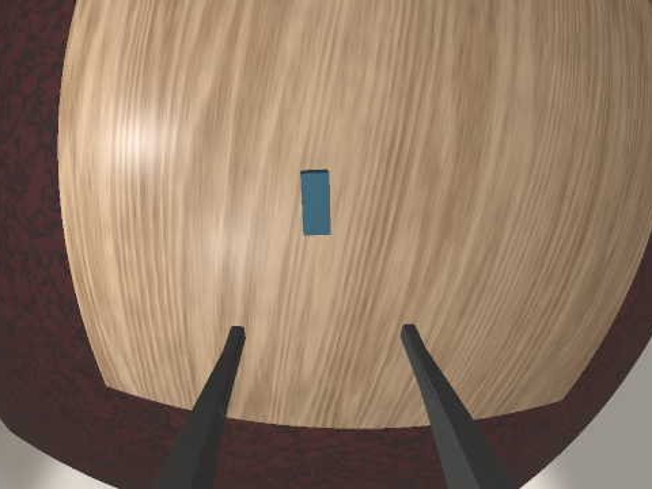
Question: Give the depth of the block at (315, 201) relative to the camera. In cm, please. Round it.
Answer: 31 cm.

Question: What's the distance to the surface at (304, 450) from the camera position, in cm? Round it.
Answer: 182 cm.

Question: How far away does the surface at (524, 61) sit from the point where this was shot, in cm? Round it.
Answer: 28 cm.

